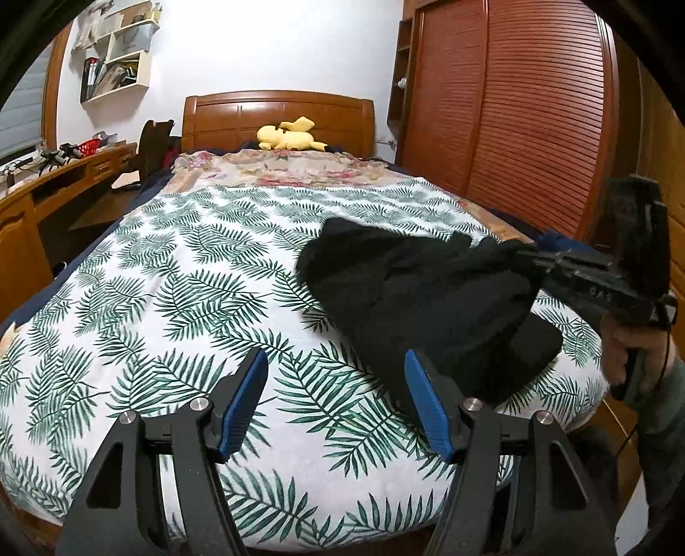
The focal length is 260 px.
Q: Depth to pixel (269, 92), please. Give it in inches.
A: 57.9
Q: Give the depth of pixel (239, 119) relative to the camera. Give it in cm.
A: 148.5
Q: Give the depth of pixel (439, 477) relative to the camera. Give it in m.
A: 0.184
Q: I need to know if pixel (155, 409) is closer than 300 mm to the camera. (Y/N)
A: Y.
